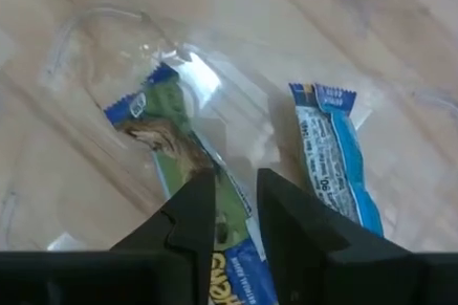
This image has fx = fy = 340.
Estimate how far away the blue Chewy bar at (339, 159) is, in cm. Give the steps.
Actual size ≈ 2.6 cm
Endpoints: (305, 166), (360, 155)
Size in the image = √((360 − 305)² + (166 − 155)²) = 56 px
Distance from the camera = focal length × actual size / size in the image = 340 × 2.6 / 56 = 15.8 cm
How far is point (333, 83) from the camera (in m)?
0.177
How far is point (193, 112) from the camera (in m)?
0.174
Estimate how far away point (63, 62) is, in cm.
17.3
